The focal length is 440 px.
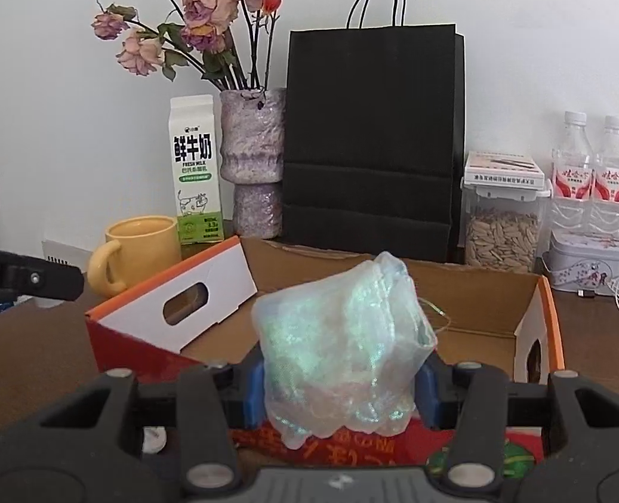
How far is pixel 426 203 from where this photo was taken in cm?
57.4

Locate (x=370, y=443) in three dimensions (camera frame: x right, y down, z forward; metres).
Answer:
(0.032, 0.106, 0.226)

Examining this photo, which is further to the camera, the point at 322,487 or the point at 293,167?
the point at 293,167

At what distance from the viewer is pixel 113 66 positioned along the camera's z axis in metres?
0.911

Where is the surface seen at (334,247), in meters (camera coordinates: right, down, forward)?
(0.037, -0.005, 0.655)

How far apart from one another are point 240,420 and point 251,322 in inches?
14.32

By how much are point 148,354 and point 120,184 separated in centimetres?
83.6

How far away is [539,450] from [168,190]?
888 millimetres

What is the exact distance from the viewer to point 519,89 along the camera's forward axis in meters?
0.569

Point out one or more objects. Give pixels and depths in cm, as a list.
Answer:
- crumpled iridescent plastic bag [342, 347]: 11.7 cm
- box [486, 317]: 40.6 cm

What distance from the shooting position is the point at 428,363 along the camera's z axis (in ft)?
0.368

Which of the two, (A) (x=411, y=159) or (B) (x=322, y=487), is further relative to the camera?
(A) (x=411, y=159)

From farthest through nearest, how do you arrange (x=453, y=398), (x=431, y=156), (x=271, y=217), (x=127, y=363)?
(x=271, y=217) > (x=431, y=156) > (x=127, y=363) > (x=453, y=398)

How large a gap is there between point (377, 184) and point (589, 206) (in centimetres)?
30.6

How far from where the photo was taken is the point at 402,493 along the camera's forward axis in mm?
52

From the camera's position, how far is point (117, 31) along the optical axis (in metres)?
0.656

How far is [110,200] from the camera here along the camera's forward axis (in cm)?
103.3

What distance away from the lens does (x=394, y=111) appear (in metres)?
0.560
